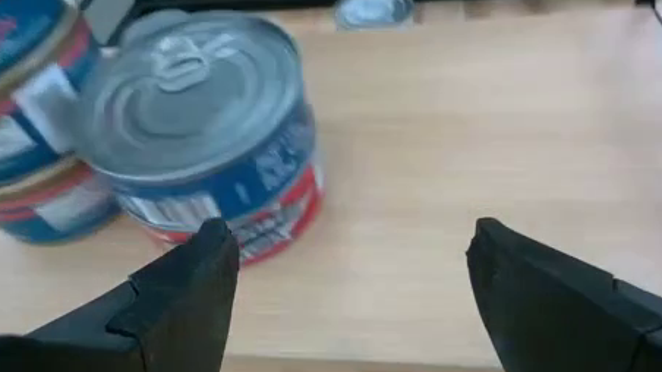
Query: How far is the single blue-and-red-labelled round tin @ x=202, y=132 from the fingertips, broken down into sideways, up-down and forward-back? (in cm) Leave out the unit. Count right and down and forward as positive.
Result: -4.3, -1.2, 4.8
